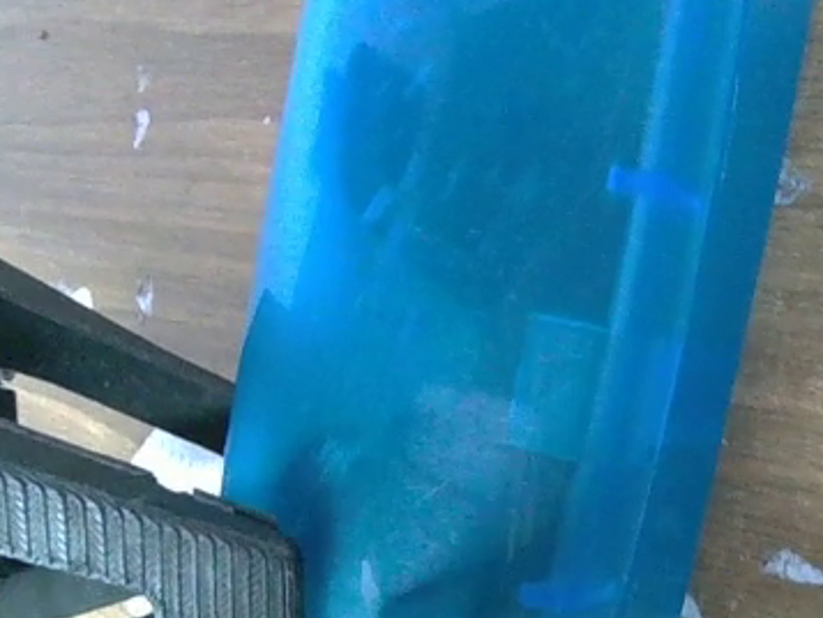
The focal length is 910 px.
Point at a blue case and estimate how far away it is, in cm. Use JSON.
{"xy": [554, 24], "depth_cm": 10.6}
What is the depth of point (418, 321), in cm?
10.9
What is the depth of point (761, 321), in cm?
11.8
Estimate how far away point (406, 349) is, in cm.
11.0
